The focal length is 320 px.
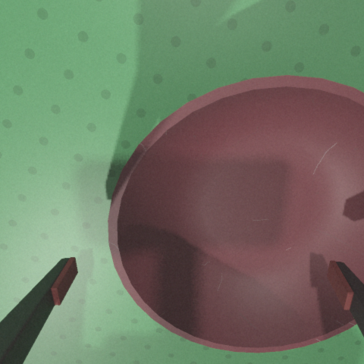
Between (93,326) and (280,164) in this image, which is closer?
(280,164)

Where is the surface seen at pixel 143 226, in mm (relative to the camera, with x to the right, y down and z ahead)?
(-14, 16, 121)

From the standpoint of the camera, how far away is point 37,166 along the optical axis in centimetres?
13.0

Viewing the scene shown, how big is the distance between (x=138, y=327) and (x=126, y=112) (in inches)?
4.28

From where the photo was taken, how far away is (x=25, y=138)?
4.93 inches

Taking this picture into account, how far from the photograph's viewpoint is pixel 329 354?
0.558 feet

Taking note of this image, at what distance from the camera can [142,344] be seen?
0.17m

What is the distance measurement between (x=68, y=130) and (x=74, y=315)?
0.308 feet

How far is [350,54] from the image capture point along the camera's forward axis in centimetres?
10.8

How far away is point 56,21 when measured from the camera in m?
0.11

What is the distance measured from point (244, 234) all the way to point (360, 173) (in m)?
0.05

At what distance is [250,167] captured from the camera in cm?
12.2

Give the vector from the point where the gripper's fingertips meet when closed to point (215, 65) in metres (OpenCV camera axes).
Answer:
(0.004, -0.071, -0.007)

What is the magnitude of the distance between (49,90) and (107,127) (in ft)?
0.08

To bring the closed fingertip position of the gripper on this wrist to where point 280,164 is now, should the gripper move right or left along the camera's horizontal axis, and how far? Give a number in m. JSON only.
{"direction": "right", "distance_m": 0.030}

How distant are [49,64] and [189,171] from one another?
0.06 metres

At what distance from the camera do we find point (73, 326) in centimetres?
16.6

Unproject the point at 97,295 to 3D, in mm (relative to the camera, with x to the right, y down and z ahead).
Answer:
(-40, 54, 157)

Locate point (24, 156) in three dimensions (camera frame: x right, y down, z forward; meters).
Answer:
(-0.060, -0.010, 0.128)

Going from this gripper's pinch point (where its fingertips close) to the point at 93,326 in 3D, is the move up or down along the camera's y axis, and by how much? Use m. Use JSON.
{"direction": "down", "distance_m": 0.042}

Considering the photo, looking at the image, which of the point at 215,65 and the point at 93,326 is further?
the point at 93,326

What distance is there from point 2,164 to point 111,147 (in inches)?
1.71

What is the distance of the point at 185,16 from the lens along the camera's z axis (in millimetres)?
106
